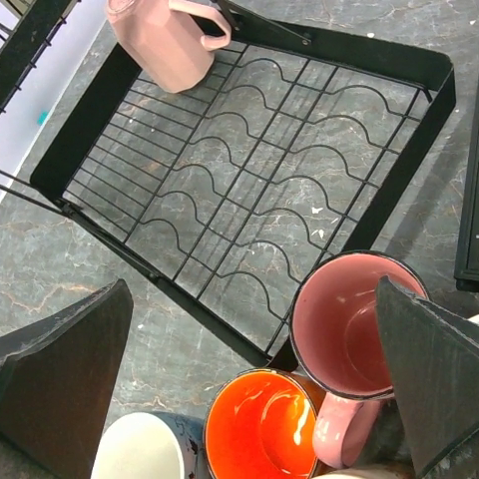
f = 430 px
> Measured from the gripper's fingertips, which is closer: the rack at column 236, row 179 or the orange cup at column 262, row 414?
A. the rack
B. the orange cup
B. the orange cup
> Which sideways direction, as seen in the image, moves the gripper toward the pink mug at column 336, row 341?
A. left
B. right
B. right
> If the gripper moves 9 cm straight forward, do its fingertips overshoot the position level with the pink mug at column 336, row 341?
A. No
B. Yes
B. Yes
